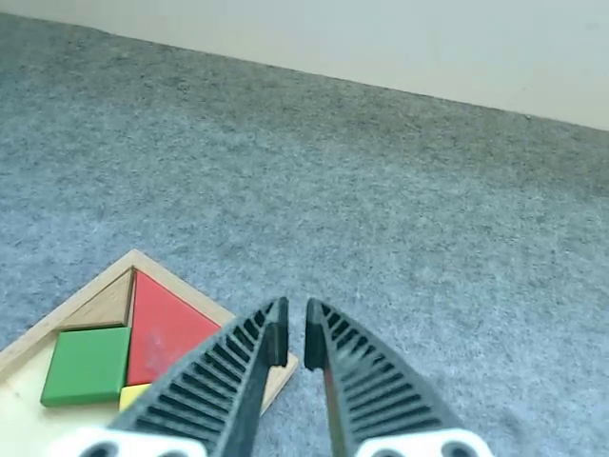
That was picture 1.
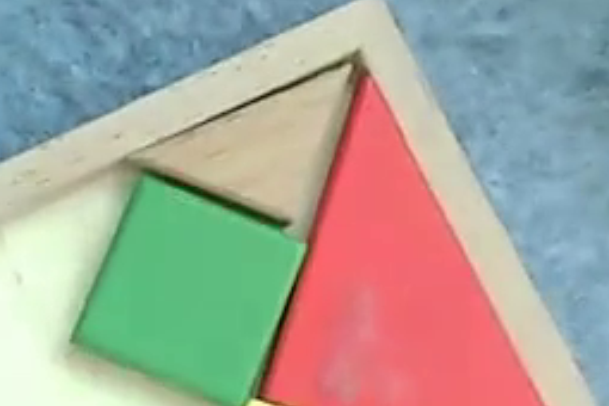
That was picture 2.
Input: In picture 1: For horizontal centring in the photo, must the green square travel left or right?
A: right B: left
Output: A
